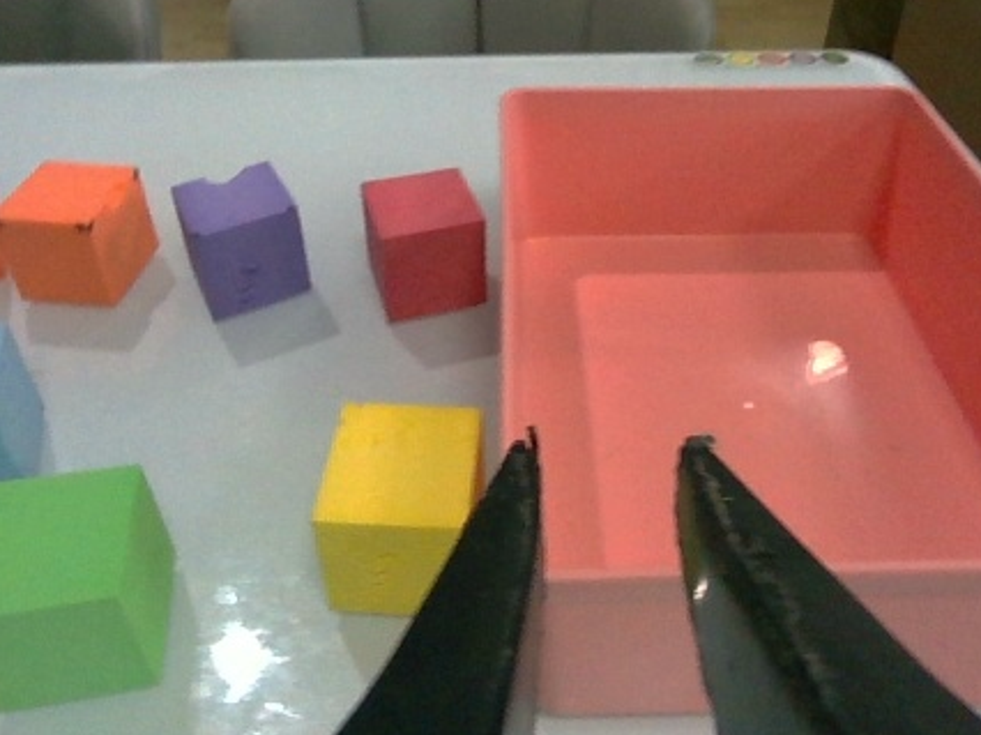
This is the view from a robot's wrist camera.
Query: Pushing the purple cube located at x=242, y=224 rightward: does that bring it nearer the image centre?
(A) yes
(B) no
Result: A
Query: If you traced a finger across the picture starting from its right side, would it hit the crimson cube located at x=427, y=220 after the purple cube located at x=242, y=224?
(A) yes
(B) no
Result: B
